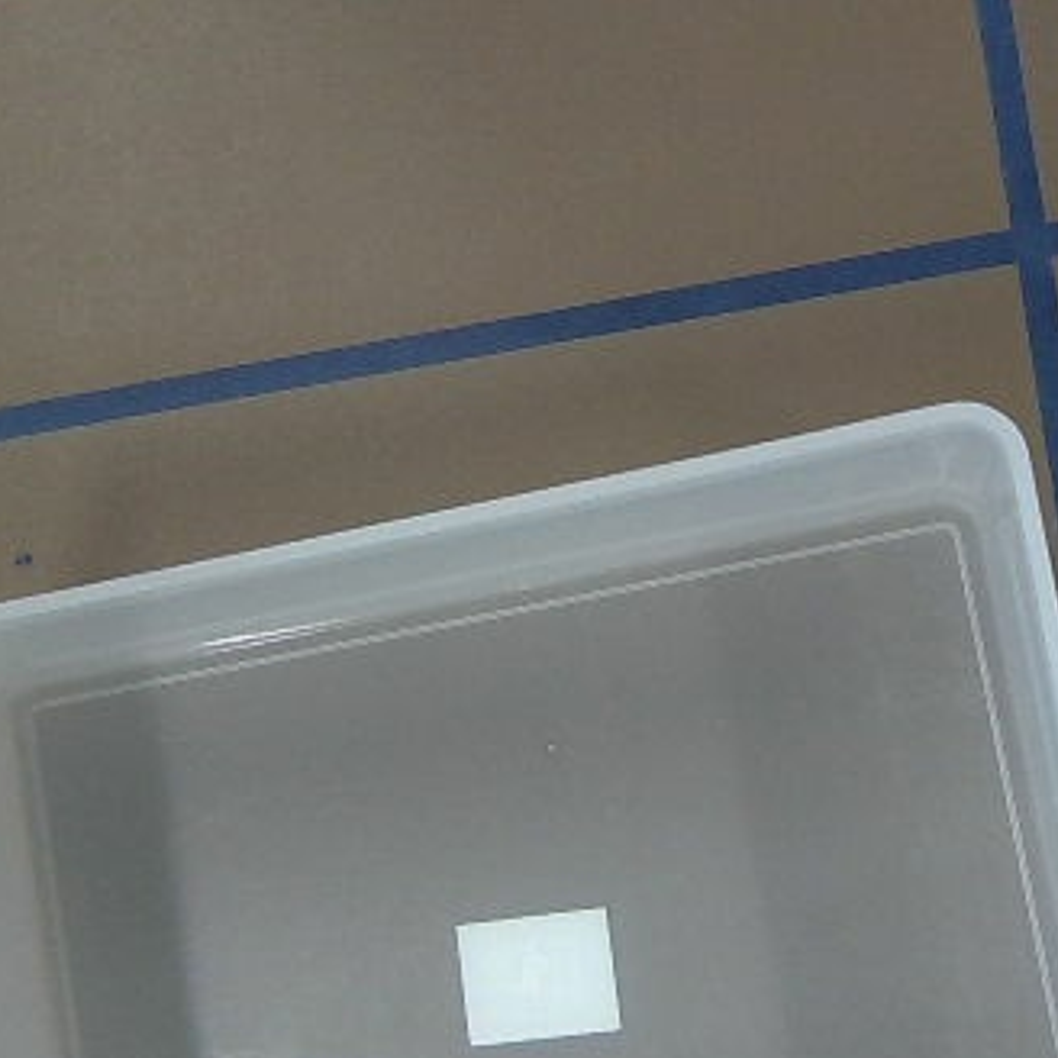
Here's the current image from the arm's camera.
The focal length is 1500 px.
Q1. I'm wondering whether the small white label is less wide than 3 cm. Reply YES or NO.
A1. NO

Q2. Estimate how far from the lens the small white label is.
A2. about 43.7 cm

